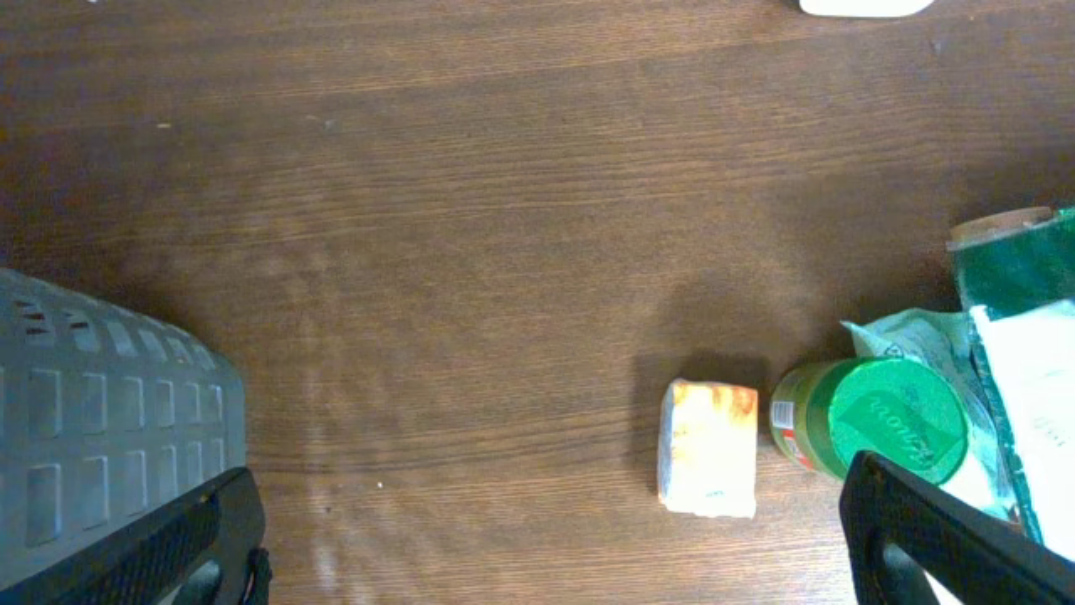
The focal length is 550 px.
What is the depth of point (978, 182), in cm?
36.6
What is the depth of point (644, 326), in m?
0.36
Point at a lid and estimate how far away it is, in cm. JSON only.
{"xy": [897, 417], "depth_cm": 26.3}
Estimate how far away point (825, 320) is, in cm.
35.6
